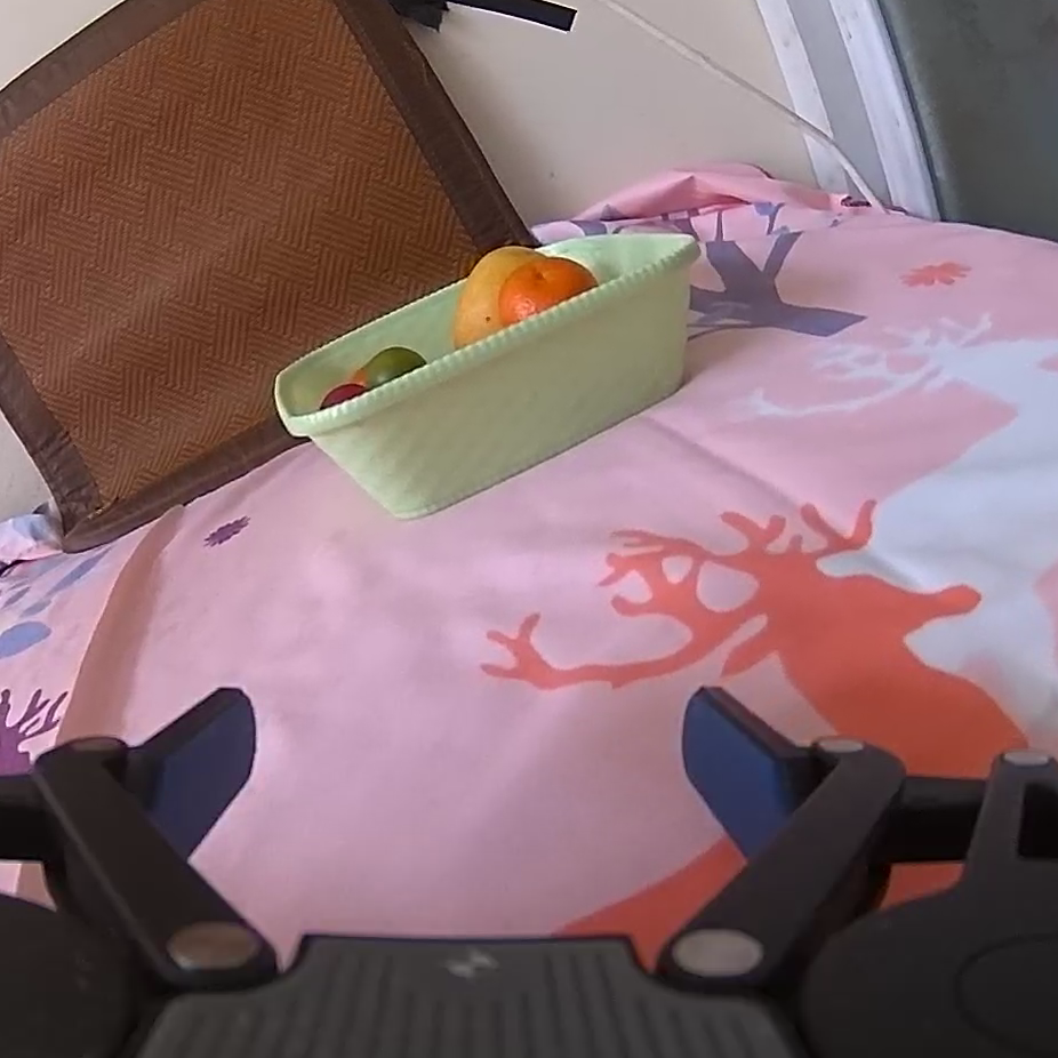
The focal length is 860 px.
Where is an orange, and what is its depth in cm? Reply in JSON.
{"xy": [556, 274], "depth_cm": 33.3}
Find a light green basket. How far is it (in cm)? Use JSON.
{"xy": [481, 414], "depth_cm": 30.2}
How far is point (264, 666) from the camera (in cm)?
26.8
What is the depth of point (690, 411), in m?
0.304
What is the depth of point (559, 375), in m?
0.305
